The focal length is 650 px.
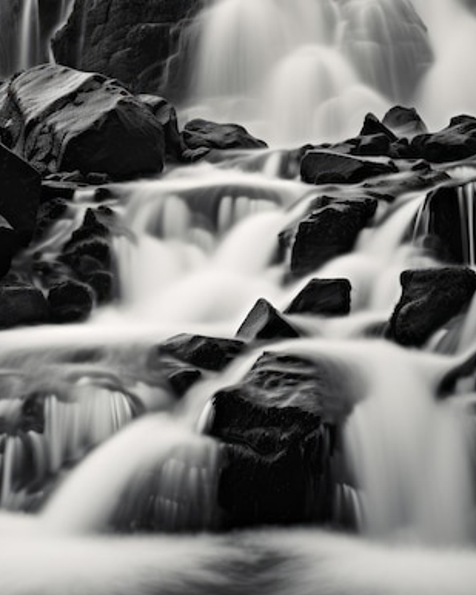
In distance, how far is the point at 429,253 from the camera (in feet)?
26.9

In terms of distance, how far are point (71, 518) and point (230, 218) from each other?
6.98 m

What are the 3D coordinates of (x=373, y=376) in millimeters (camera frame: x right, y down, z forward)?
(1108, 640, 5443)

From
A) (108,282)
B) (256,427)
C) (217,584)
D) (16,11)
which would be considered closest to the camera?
(217,584)

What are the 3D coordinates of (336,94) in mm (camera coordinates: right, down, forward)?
(2752, -5651, 17691)

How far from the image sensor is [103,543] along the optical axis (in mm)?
4246

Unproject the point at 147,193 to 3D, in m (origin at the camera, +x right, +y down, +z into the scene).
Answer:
(-1.61, -1.84, 11.24)

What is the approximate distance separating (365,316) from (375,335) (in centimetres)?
51

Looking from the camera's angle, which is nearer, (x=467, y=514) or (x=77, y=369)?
(x=467, y=514)

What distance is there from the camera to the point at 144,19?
20.7m

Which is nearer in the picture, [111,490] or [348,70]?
[111,490]

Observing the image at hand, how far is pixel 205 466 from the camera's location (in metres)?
4.62

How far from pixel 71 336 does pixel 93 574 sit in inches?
154

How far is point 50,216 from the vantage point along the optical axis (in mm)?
10172

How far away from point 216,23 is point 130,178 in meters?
9.72

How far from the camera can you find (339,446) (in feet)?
15.0

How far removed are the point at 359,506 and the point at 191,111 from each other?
16127 mm

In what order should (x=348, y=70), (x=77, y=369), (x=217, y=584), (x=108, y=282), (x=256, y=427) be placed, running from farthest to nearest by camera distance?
(x=348, y=70) → (x=108, y=282) → (x=77, y=369) → (x=256, y=427) → (x=217, y=584)

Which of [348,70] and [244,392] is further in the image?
[348,70]

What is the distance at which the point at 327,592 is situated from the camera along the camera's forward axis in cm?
365

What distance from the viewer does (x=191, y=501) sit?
14.7 feet

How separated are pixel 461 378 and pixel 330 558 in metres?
2.12

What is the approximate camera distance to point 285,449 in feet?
14.4
